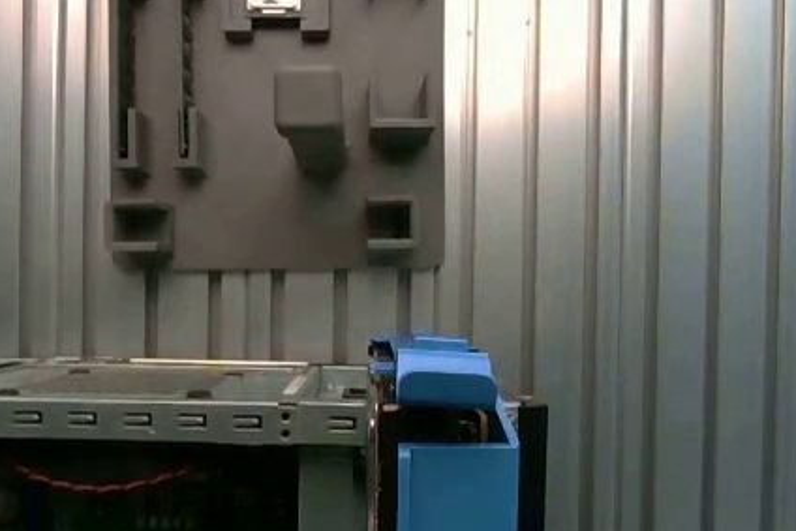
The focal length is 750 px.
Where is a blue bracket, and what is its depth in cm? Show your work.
Pixel: (455, 524)
Edges: (399, 472), (518, 459)
Apparent size = √((518 - 399)² + (472 - 459)²) = 120 px
Real size ≈ 1.9 cm
Distance from the camera = focal length × real size / apparent size = 750 × 1.9 / 120 = 11.9 cm
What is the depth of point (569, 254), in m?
0.475
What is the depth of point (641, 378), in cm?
47.6
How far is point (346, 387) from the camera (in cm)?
44.5
